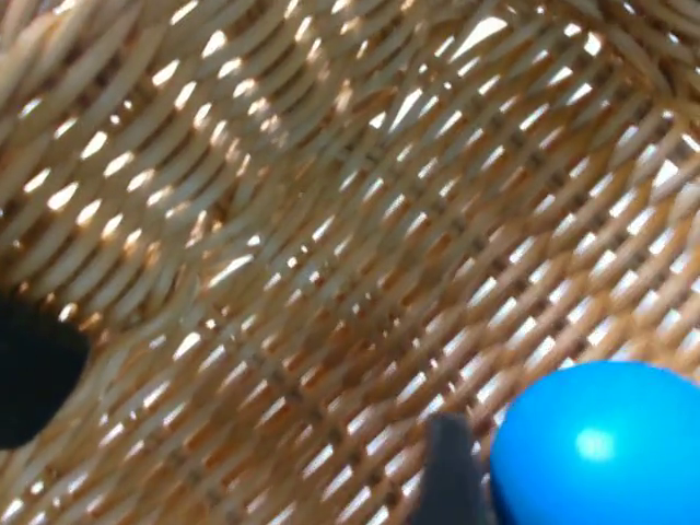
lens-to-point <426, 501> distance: 9 cm.
